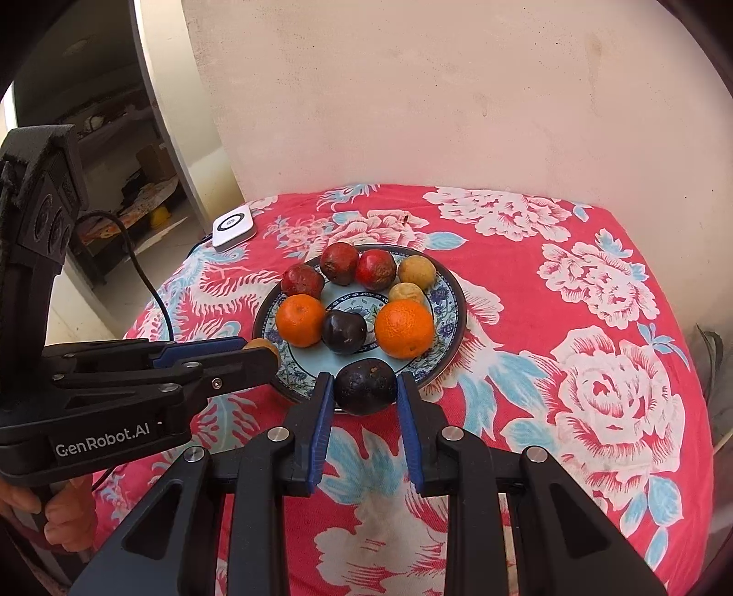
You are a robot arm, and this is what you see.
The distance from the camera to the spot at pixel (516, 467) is 65 mm.
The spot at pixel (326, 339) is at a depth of 170 mm.
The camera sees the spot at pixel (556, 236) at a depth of 232 mm.
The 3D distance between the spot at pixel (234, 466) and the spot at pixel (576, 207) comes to 403 mm.
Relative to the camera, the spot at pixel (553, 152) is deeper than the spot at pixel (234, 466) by 178 mm.
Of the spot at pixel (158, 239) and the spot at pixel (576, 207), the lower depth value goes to the spot at pixel (576, 207).
